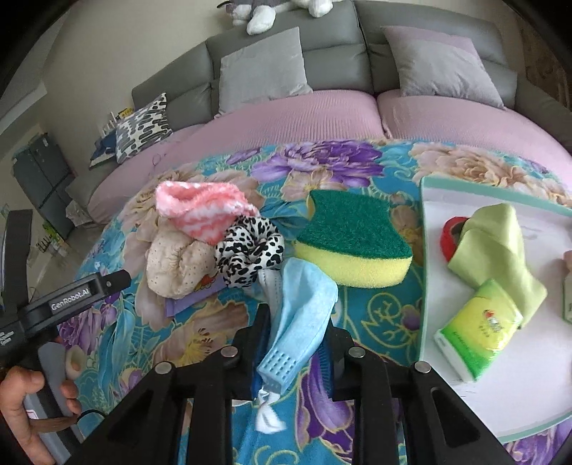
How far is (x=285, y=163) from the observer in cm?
32.2

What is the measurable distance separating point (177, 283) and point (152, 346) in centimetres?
7.7

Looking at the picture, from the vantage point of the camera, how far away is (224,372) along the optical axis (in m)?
0.07

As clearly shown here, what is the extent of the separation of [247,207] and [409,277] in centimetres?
15.2

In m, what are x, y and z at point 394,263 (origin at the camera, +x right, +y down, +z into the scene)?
(0.060, 0.006, 0.115)

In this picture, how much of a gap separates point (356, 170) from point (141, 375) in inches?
13.70

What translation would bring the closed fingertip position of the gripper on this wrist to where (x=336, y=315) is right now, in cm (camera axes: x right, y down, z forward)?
(3.4, 1.1, 3.2)

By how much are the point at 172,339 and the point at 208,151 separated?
1.537ft

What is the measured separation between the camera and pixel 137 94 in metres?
0.97

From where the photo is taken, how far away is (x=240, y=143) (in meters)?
0.45

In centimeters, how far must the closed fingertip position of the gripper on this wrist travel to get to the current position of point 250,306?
6.7

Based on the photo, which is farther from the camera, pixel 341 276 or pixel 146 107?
pixel 146 107

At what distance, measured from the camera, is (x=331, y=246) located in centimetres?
11.9

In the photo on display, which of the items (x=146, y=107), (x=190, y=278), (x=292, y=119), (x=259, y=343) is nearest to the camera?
(x=259, y=343)

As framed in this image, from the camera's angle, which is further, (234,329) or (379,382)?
(234,329)

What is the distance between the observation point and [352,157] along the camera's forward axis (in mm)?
288

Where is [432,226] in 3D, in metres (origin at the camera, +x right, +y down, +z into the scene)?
(0.136, -0.025, 0.179)

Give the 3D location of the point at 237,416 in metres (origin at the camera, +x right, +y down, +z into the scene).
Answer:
(-0.039, 0.122, 0.127)

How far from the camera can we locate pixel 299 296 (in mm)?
99

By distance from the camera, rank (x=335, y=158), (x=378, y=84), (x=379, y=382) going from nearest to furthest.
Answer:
(x=379, y=382)
(x=335, y=158)
(x=378, y=84)

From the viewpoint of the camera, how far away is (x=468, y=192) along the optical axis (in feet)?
0.55

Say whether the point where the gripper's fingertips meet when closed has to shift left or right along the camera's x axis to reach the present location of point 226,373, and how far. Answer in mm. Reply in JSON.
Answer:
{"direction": "left", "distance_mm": 24}

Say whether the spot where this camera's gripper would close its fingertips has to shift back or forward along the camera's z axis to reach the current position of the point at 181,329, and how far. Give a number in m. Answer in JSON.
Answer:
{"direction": "forward", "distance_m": 0.060}

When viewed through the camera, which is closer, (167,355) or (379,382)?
(379,382)

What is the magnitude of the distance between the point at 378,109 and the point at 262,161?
1.610ft

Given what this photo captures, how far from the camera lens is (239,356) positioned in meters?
0.08

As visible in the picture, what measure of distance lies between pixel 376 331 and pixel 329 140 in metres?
0.33
